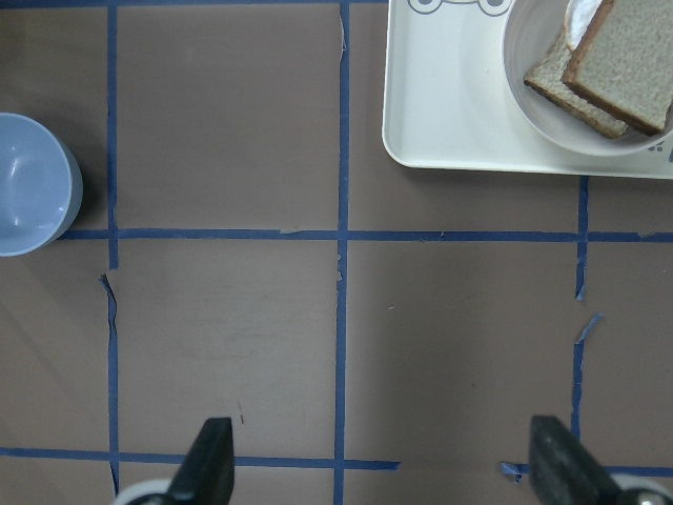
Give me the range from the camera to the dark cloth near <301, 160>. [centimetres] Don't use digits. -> not in the image
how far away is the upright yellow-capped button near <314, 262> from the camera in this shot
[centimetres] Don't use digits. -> not visible
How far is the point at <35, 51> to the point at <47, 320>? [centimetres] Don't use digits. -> twenty-eight centimetres
